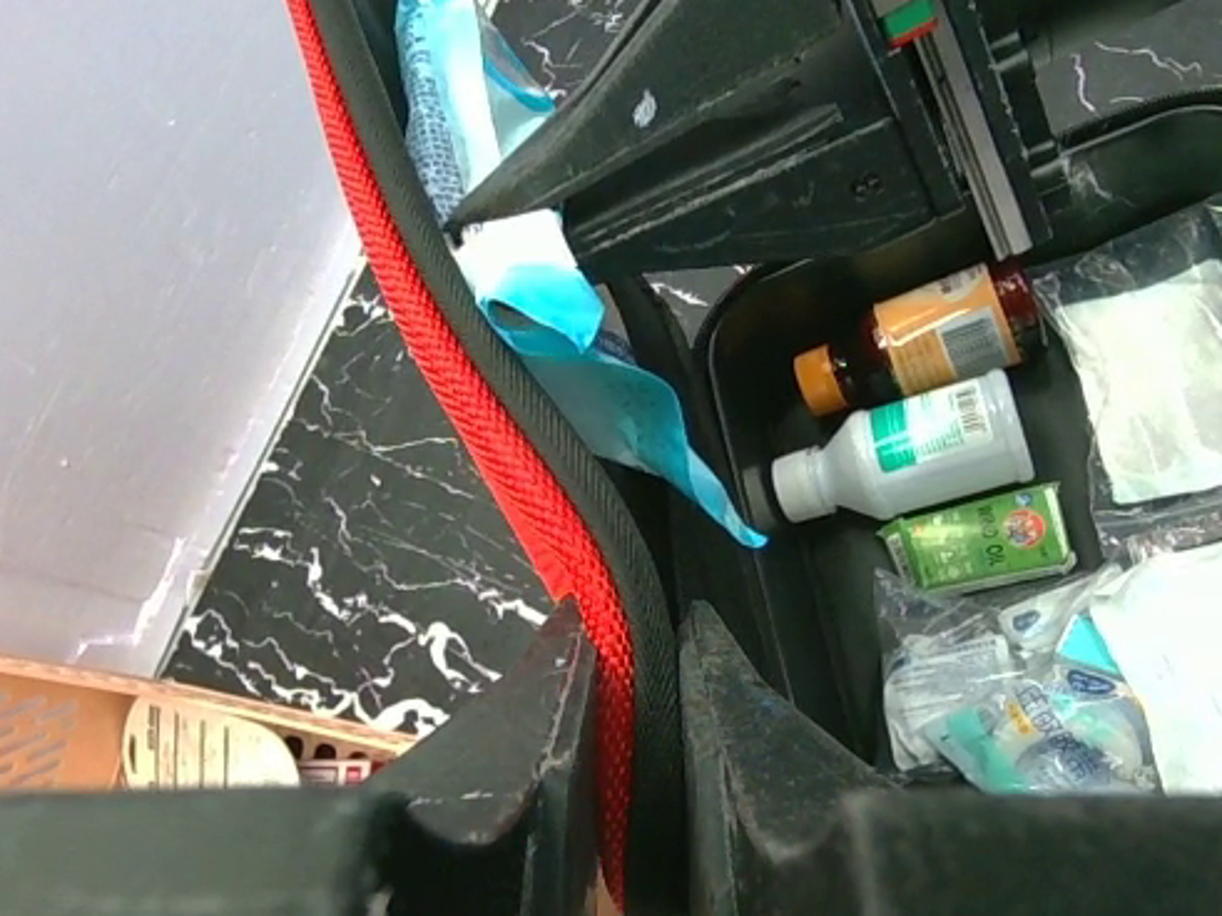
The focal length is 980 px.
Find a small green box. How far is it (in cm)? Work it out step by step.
Pixel: (1004, 538)
Edge pixels: (897, 568), (1063, 526)
Apparent size = √((1063 − 897)² + (568 − 526)²) = 171 px
True size ≈ 6.4 cm
Depth = focal length × true size ÷ apparent size = 980 × 6.4 ÷ 171 = 36.7 cm
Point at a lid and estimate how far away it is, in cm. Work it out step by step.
Pixel: (815, 369)
Edge pixels: (808, 351), (829, 414)
Apparent size = √((829 − 808)² + (414 − 351)²) = 66 px
True size ≈ 2.9 cm
Depth = focal length × true size ÷ apparent size = 980 × 2.9 ÷ 66 = 43.1 cm
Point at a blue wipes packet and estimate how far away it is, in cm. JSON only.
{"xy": [479, 103], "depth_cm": 19.1}
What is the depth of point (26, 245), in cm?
48.7
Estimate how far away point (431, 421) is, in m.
0.552
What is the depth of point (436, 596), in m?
0.515
